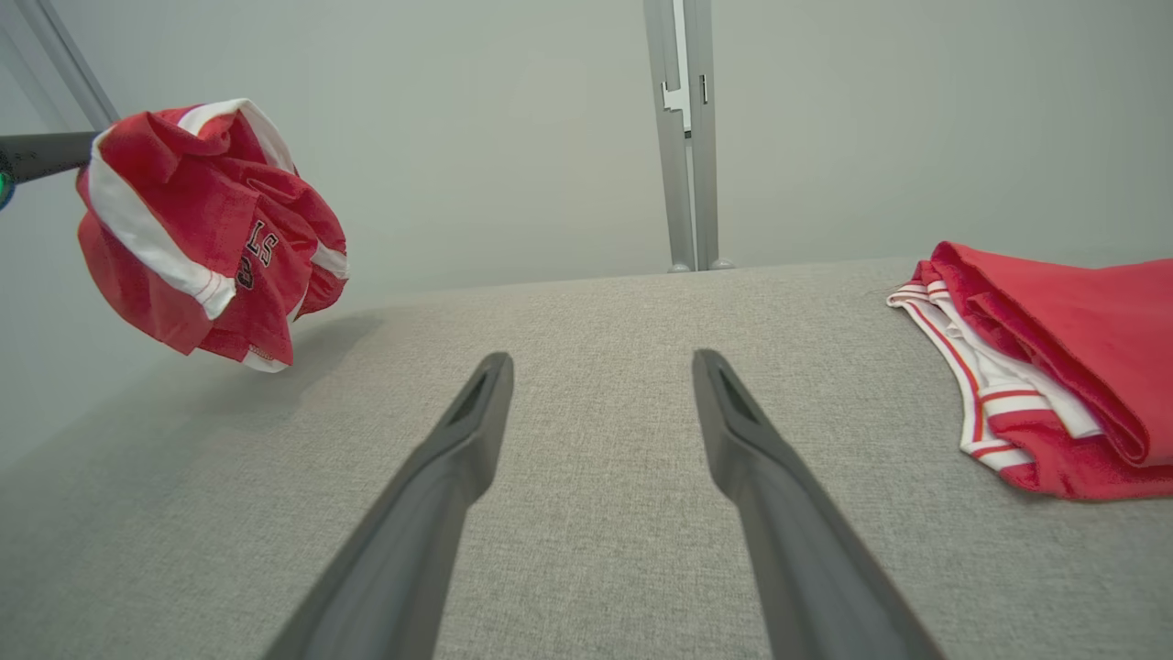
**Question:** The bunched garment width? Answer in mm.
**Answer:** 145

**Question:** Say the depth of the bunched garment. Answer in mm.
**Answer:** 287

